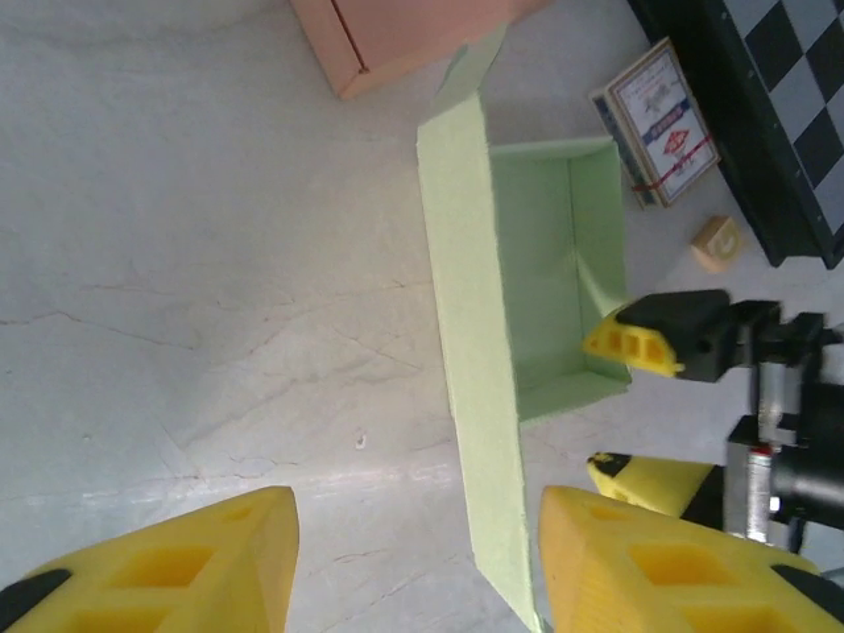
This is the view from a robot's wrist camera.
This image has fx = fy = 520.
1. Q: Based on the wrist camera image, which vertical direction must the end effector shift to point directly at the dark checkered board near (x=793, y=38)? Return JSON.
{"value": "up"}
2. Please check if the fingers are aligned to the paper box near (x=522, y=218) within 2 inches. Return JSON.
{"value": false}
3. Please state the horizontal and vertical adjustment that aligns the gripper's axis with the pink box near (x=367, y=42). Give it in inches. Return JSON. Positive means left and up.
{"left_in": 0.8, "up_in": 3.2}
